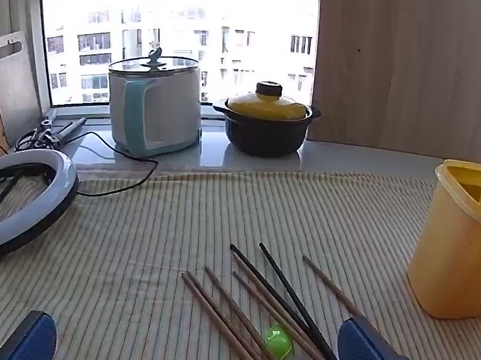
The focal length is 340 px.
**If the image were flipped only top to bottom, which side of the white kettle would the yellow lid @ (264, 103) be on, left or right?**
right

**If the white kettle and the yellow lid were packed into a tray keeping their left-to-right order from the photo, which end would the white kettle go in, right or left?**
left

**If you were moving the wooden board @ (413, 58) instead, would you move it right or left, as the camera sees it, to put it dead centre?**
left

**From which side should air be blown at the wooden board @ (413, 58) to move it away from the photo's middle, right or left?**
left

